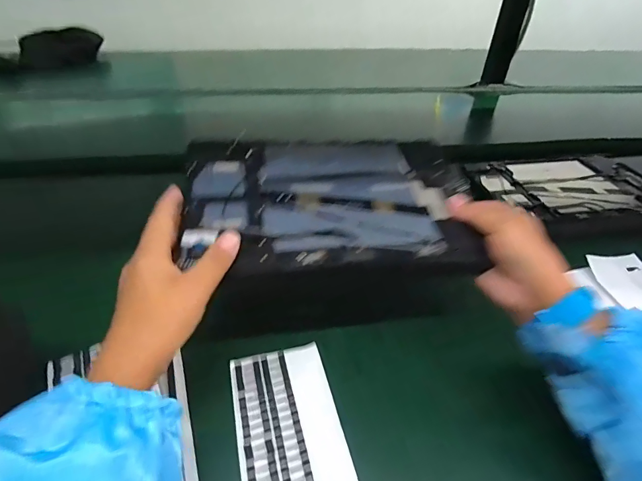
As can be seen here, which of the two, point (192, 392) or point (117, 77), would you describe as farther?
point (117, 77)

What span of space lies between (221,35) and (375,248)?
5.340ft

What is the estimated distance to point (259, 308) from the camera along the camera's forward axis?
1.105ft

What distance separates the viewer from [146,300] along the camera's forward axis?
0.213 metres

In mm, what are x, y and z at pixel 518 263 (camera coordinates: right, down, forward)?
(142, 16, 272)

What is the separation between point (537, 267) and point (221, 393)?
24.9cm

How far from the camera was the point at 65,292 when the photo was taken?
1.191 feet

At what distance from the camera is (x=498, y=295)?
0.945 ft

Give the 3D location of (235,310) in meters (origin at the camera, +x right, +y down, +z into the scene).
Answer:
(-0.075, 0.061, 0.329)

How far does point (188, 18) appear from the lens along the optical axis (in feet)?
4.979

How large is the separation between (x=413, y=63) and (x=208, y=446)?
4.269ft

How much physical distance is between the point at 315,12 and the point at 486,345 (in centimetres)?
158.6

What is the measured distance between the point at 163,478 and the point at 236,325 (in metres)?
0.146

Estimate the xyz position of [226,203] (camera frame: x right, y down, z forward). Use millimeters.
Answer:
(-74, -29, 297)

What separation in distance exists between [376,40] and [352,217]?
145.0 cm

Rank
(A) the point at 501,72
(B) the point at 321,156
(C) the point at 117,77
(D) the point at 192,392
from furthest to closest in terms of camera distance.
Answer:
1. (C) the point at 117,77
2. (A) the point at 501,72
3. (B) the point at 321,156
4. (D) the point at 192,392

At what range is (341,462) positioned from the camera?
9.84 inches

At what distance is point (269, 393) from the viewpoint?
28.8 cm

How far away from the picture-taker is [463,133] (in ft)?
3.316

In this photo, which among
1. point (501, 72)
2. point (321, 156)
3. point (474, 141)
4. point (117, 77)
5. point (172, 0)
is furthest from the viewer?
point (172, 0)

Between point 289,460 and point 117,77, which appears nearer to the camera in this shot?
point 289,460

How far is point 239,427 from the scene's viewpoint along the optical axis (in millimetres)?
268

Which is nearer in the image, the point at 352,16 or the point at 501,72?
the point at 501,72
